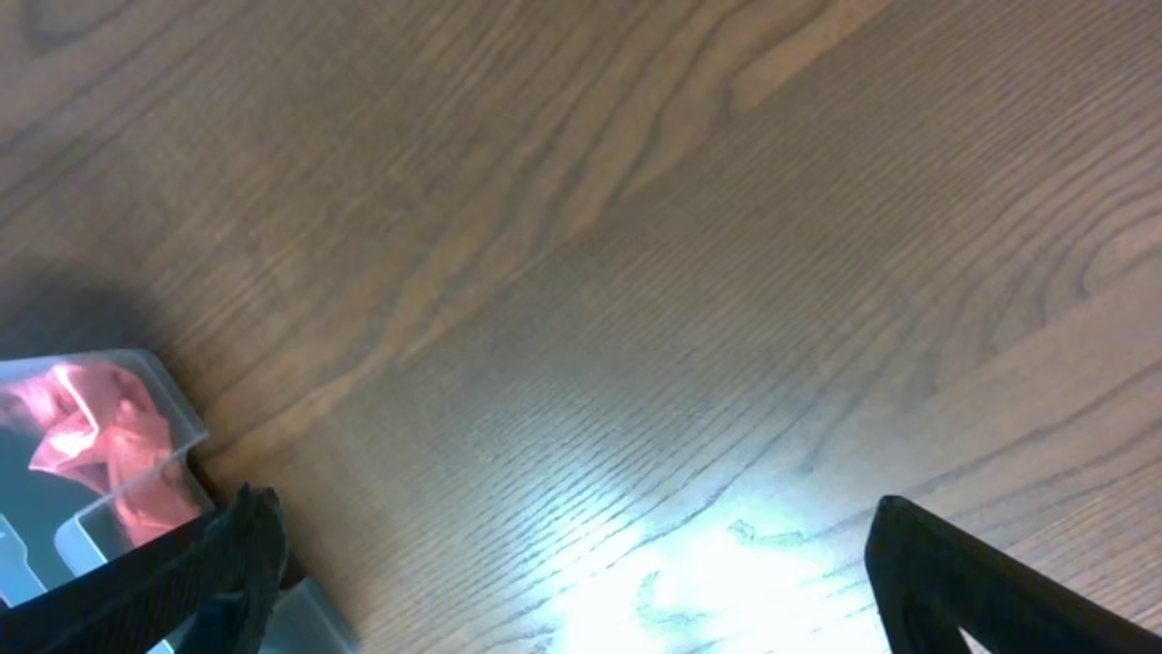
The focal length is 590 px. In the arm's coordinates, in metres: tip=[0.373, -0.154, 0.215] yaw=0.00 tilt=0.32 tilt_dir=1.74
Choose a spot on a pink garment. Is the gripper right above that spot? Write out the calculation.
Pink garment: pixel (86, 400)
Going straight down, the gripper lands at: (602, 343)
Error right in the picture ~ -0.250 m
Error up in the picture ~ -0.024 m
Picture right, in the arm's axes = (cos(yaw), sin(yaw)) = (cos(0.00), sin(0.00)) = (1.000, 0.000)
Picture up, in the arm's axes = (-sin(yaw), cos(yaw)) = (0.000, 1.000)
Move = error right * picture right + error up * picture up = -0.250 * (1.000, 0.000) + (-0.024) * (0.000, 1.000) = (-0.250, -0.024) m
New position = tip + move = (0.373, -0.154) + (-0.250, -0.024) = (0.123, -0.178) m
Distance to move = sqrt((-0.250)**2 + (-0.024)**2) = 0.251 m
Lined up (within 0.02 m)? 0.251 >= 0.02, so no
